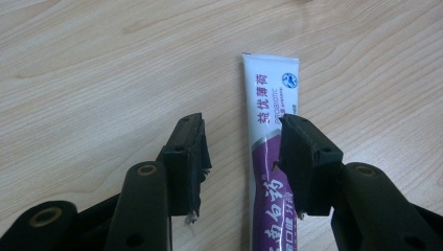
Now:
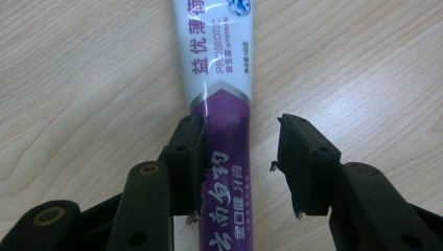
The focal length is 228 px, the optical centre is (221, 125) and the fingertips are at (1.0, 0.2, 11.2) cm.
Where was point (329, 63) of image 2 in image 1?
[351, 125]
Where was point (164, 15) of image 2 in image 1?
[237, 86]
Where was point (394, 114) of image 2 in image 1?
[404, 168]
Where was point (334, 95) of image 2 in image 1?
[357, 149]
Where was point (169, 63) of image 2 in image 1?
[237, 125]
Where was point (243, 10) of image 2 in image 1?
[293, 84]
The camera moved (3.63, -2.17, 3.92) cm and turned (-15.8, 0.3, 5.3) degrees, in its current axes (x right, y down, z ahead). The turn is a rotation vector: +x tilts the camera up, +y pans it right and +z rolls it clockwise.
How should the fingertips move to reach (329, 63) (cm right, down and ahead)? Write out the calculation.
In image 1: (351, 125)
Lens distortion: small
Corrected for the turn = (351, 125) rotated by (15.8, -0.3, -5.3) degrees = (352, 48)
Parallax in x = 352 - 329 = 23 px
Pixels from centre = 352 - 221 = 131 px
Depth = (focal length · move right - pixels from centre · move ahead) / parallax = (228 · 3.63 - 131 · 3.92) / 23 = (827.64 - 513.52) / 23 = 314.12 / 23 = 13.7 cm
Right of the camera = (x - centre x) · depth / focal length = (329 - 221) · 13.7 / 228 = 6.5 cm
Down from the camera = (y - centre y) · depth / focal length = (63 - 125) · 13.7 / 228 = -3.7 cm
Offset = (right, down, depth) - fingertips = (6.5, -3.7, 13.7) - (1.0, 0.2, 11.2) = (5.5, -3.9, 2.5) cm
Between the fingers? no
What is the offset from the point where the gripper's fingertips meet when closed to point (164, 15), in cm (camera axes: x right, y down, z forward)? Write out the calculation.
In image 1: (237, 86)
Lens distortion: small
Corrected for the turn = (237, 86) rotated by (15.8, -0.3, -5.3) degrees = (230, 15)
Parallax in x = 230 - 164 = 66 px
Pixels from centre = 230 - 221 = 9 px
Depth = (focal length · move right - pixels from centre · move ahead) / parallax = (228 · 3.63 - 9 · 3.92) / 66 = (827.64 - 35.28) / 66 = 792.36 / 66 = 12.0 cm
Right of the camera = (x - centre x) · depth / focal length = (164 - 221) · 12.0 / 228 = -3.0 cm
Down from the camera = (y - centre y) · depth / focal length = (15 - 125) · 12.0 / 228 = -5.8 cm
Offset = (right, down, depth) - fingertips = (-3.0, -5.8, 12.0) - (1.0, 0.2, 11.2) = (-4.0, -6.0, 0.8) cm
Between the fingers? no
